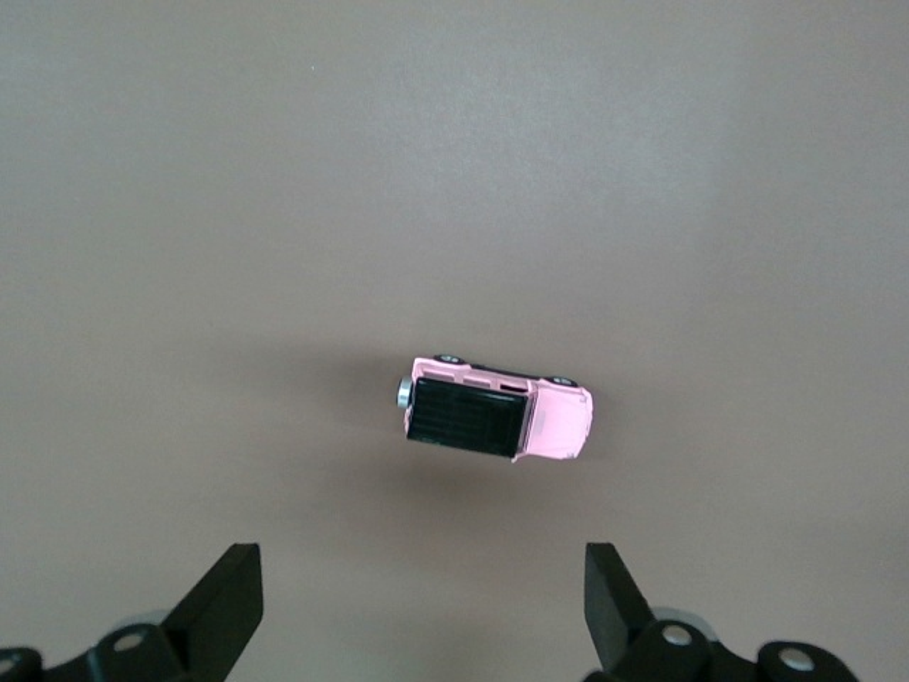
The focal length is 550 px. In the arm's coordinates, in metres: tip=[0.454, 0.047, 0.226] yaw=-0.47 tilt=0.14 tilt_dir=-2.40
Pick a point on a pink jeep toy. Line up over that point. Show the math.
Pink jeep toy: at (462, 405)
Where the gripper would land: (456, 383)
Offset right in the picture ≈ 0.003 m
Offset up in the picture ≈ -0.013 m
Picture right, in the arm's axes = (cos(yaw), sin(yaw)) = (cos(-0.47), sin(-0.47)) = (0.892, -0.453)
Picture up, in the arm's axes = (-sin(yaw), cos(yaw)) = (0.453, 0.892)
Move = offset right * picture right + offset up * picture up = 0.003 * (0.892, -0.453) + (-0.013) * (0.453, 0.892) = (-0.003, -0.013) m
Target = tip + move = (0.454, 0.047) + (-0.003, -0.013) = (0.451, 0.034) m
Length of the move = sqrt((-0.003)^2 + (-0.013)^2) = 0.013 m
Lined up to begin with (within 0.02 m)? 0.013 < 0.02, so yes
